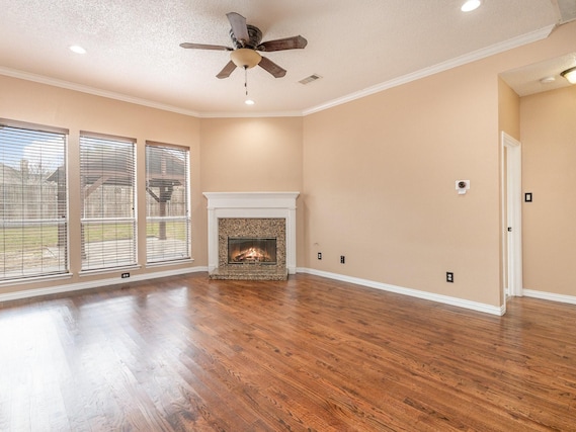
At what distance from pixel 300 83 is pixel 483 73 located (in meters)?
2.25

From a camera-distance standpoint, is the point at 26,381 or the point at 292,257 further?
the point at 292,257

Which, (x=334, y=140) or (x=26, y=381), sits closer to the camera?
(x=26, y=381)

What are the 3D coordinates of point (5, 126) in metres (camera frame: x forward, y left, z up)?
(3.68, 3.75, 1.18)

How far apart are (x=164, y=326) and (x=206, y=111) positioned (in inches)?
157

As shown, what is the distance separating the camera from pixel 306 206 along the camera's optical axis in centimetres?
556

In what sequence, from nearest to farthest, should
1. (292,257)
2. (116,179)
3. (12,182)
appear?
(12,182)
(116,179)
(292,257)

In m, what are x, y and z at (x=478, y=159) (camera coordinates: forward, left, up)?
(3.51, -2.23, 0.67)

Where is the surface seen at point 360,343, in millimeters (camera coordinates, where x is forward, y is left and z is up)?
(2679, -660, -1166)

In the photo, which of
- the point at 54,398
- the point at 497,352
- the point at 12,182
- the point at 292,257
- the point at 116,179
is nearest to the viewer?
the point at 54,398

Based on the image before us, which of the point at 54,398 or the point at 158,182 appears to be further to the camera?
the point at 158,182

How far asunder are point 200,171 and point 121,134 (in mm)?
1462

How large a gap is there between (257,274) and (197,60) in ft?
10.8

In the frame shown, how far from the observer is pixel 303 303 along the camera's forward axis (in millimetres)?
3780

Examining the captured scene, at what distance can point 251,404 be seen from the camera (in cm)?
183

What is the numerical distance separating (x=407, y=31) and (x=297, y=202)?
320cm

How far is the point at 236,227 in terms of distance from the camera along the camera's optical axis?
5.45m

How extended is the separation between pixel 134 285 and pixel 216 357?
281 centimetres

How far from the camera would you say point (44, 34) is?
9.53 feet

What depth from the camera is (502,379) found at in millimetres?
2148

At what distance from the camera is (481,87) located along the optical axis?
348cm

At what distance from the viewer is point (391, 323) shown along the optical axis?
10.4ft

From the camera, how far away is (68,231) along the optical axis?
413cm
